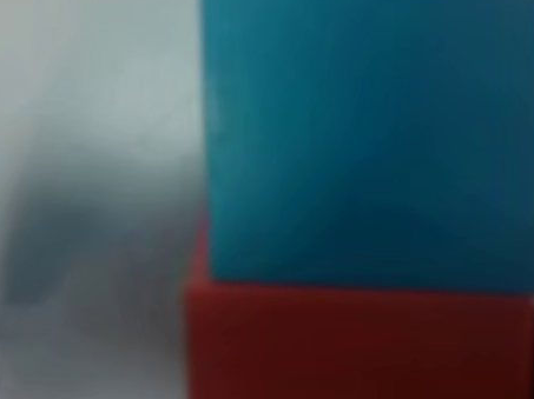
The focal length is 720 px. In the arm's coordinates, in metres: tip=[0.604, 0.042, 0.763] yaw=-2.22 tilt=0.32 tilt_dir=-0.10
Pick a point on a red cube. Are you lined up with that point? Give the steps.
Red cube: at (361, 353)
Where the gripper would land: (203, 308)
Gap right in the picture ~ 0.022 m
Gap up in the picture ~ 0.011 m, ignoring height (the point only appears below the landing spot because of the viewpoint)
Picture right, in the arm's axes = (cos(yaw), sin(yaw)) = (cos(-2.22), sin(-2.22)) = (-0.605, -0.797)
Picture up, in the arm's axes = (-sin(yaw), cos(yaw)) = (0.797, -0.605)
Move = gap right * picture right + gap up * picture up = 0.022 * (-0.605, -0.797) + 0.011 * (0.797, -0.605) = (-0.005, -0.024) m
New position = tip + move = (0.604, 0.042) + (-0.005, -0.024) = (0.599, 0.018) m
Distance to move = sqrt((-0.005)**2 + (-0.024)**2) = 0.025 m
Lined up (within 0.02 m)? 0.025 >= 0.02, so no
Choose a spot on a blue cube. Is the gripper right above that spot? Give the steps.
Blue cube: at (378, 113)
Where the gripper would land: (203, 308)
Gap right in the picture ~ 0.023 m
Gap up in the picture ~ 0.038 m
Picture right, in the arm's axes = (cos(yaw), sin(yaw)) = (cos(-2.22), sin(-2.22)) = (-0.605, -0.797)
Picture up, in the arm's axes = (-sin(yaw), cos(yaw)) = (0.797, -0.605)
Move = gap right * picture right + gap up * picture up = 0.023 * (-0.605, -0.797) + 0.038 * (0.797, -0.605) = (0.016, -0.041) m
New position = tip + move = (0.604, 0.042) + (0.016, -0.041) = (0.620, 0.001) m
Distance to move = sqrt(0.016**2 + (-0.041)**2) = 0.044 m
Lined up (within 0.02 m)? 0.044 >= 0.02, so no
